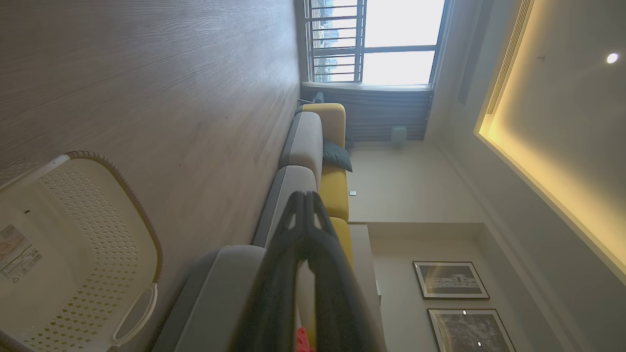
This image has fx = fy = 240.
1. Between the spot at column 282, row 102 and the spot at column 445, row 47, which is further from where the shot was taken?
The spot at column 445, row 47.
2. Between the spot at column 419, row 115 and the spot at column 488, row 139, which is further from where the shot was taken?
The spot at column 419, row 115.
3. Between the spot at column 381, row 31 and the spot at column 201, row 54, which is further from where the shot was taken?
The spot at column 381, row 31.
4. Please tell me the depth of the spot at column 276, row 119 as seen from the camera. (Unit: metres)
Depth: 2.10 meters.
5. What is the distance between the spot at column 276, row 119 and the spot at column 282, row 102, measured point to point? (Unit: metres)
About 0.34 meters, straight-line.
